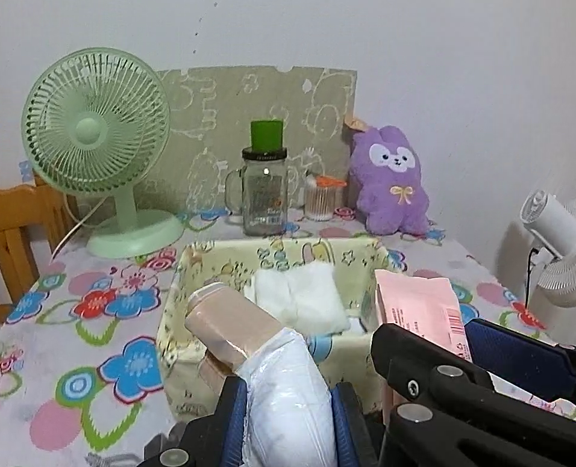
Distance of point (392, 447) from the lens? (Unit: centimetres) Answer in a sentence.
Seen from the camera, point (392, 447) lies at a depth of 6.0 cm.
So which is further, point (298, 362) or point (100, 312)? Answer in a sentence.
Of point (298, 362) and point (100, 312), the one sitting further away is point (100, 312).
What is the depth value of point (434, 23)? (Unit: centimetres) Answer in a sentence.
The scene depth at point (434, 23) is 63.2 cm.
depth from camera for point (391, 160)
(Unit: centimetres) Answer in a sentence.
Point (391, 160) is at a depth of 64.0 cm.
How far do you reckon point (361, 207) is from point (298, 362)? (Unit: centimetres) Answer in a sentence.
Point (361, 207) and point (298, 362) are 55.3 cm apart.
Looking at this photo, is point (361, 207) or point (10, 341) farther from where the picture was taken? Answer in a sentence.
Given point (361, 207) and point (10, 341), the farther one from the lens is point (361, 207).
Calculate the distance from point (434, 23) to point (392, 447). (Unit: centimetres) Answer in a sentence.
Point (392, 447) lies at a distance from point (434, 23) of about 79.8 cm.
